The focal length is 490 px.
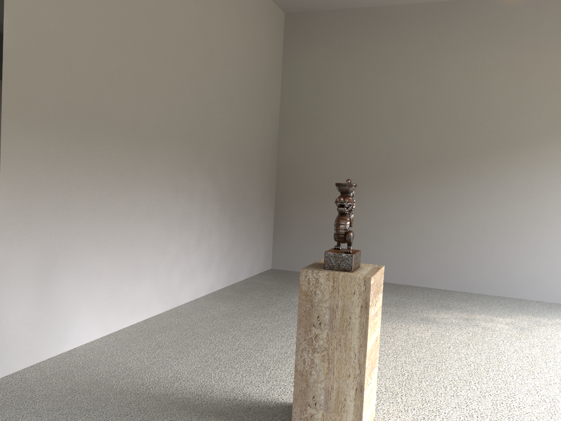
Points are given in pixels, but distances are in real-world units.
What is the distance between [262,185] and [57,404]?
348 cm

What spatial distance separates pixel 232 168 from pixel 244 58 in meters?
1.08

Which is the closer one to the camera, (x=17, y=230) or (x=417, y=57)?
(x=17, y=230)

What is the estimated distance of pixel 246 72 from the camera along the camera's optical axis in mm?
4816

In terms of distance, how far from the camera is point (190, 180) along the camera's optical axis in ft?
13.0

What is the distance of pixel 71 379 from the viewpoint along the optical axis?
2.45 metres

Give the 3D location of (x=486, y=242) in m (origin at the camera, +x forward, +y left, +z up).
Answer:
(4.97, -2.10, -0.37)

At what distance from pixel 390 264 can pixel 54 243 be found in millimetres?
3622

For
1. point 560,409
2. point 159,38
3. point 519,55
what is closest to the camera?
point 560,409

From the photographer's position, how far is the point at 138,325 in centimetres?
337

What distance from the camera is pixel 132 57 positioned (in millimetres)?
3182

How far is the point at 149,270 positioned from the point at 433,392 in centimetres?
207

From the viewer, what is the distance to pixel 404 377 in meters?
2.69

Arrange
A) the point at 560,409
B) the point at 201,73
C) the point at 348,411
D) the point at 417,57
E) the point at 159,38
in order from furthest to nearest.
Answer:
1. the point at 417,57
2. the point at 201,73
3. the point at 159,38
4. the point at 560,409
5. the point at 348,411

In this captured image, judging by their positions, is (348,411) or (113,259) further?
(113,259)

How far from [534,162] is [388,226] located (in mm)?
1563

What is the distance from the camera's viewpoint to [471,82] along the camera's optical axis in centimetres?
497

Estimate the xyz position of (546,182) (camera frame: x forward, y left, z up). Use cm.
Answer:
(476, -261, 22)

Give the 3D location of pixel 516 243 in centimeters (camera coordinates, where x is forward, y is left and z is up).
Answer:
(487, -236, -38)

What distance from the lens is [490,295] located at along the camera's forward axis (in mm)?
4936

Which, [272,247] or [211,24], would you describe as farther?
[272,247]

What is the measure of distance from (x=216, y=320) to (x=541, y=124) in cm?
364

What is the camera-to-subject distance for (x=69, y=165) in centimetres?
274
